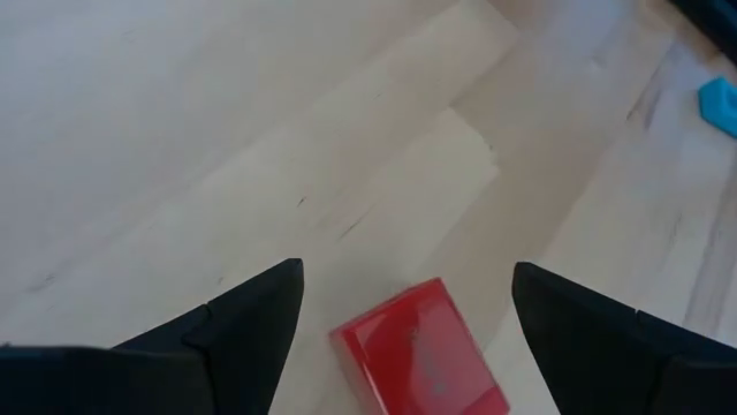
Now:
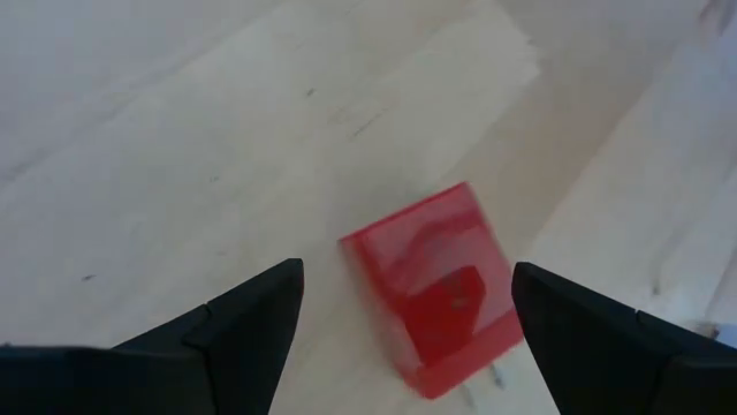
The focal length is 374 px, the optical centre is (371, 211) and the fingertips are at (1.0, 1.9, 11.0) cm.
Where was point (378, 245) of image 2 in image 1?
[364, 335]
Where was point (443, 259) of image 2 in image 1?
[423, 348]
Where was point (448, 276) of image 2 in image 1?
[428, 362]
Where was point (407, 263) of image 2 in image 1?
[391, 351]
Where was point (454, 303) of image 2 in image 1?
[436, 386]
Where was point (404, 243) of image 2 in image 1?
[388, 333]
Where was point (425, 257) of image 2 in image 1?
[407, 347]
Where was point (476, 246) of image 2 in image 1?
[451, 335]
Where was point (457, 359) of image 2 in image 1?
out of view
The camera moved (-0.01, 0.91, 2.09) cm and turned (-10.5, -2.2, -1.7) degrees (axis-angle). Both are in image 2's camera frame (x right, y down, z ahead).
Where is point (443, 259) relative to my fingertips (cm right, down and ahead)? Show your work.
Match in image 1: (423, 348)
Lens distortion: small
Corrected for the turn = (423, 348) rotated by (10.5, 2.2, 1.7) degrees = (432, 277)
Shift in y = 277 - 259 = 18 px
Pixels from centre = 277 - 211 = 66 px
Depth = (focal length · move down - pixels from centre · move ahead) / shift = (374 · 0.91 - 66 · 2.09) / 18 = (340.34 - 137.94) / 18 = 202.4 / 18 = 11.2 cm
Right of the camera = (x - centre x) · depth / focal length = (443 - 371) · 11.2 / 374 = 2.2 cm
Down from the camera = (y - centre y) · depth / focal length = (259 - 211) · 11.2 / 374 = 1.4 cm
From the fingertips = (right, down, depth) - fingertips = (2.2, 1.4, 11.2) - (1.0, 1.9, 11.0) = (1.2, -0.5, 0.2) cm
Between the fingers? yes
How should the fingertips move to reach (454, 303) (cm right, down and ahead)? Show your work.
Match in image 1: (436, 386)
Lens distortion: small, but the shift is too small to rely on once the turn is undone
Depth ≈ 11.6 cm
Right of the camera = (x - centre x) · depth / focal length = (454 - 371) · 11.6 / 374 = 2.6 cm
Down from the camera = (y - centre y) · depth / focal length = (303 - 211) · 11.6 / 374 = 2.9 cm
From the fingertips = (right, down, depth) - fingertips = (2.6, 2.9, 11.6) - (1.0, 1.9, 11.0) = (1.6, 1.0, 0.6) cm
Between the fingers? maybe
